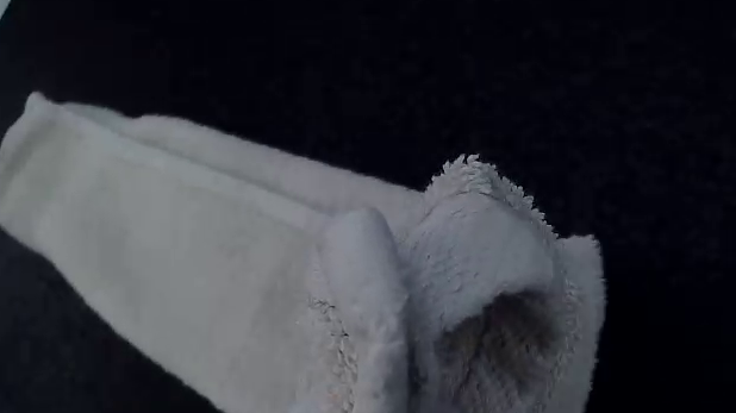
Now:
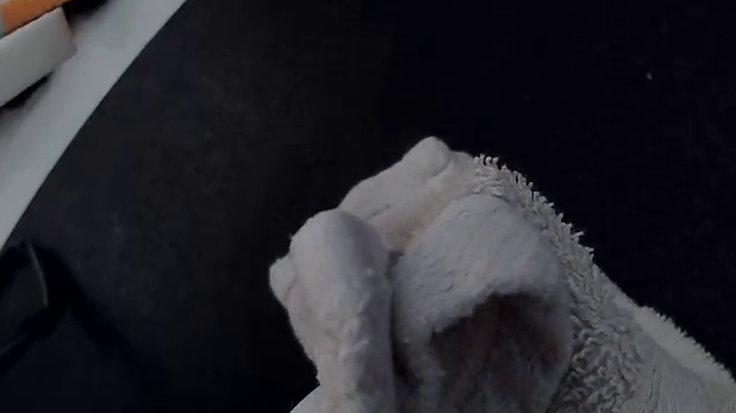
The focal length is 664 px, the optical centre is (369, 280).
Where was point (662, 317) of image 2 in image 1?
[163, 115]
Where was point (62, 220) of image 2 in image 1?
out of view
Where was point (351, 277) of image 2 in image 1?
moved
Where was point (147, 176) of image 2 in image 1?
out of view
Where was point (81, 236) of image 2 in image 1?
out of view
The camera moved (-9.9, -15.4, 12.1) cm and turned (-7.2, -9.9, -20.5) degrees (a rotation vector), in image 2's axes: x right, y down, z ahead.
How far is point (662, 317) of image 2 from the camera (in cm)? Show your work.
In image 1: (163, 115)
Lens distortion: too large to triangulate
Depth by eye ≈ 18.4 cm
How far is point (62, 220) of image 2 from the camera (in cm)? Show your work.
In image 1: out of view, so can't triangulate
Depth by eye ≈ 41.0 cm
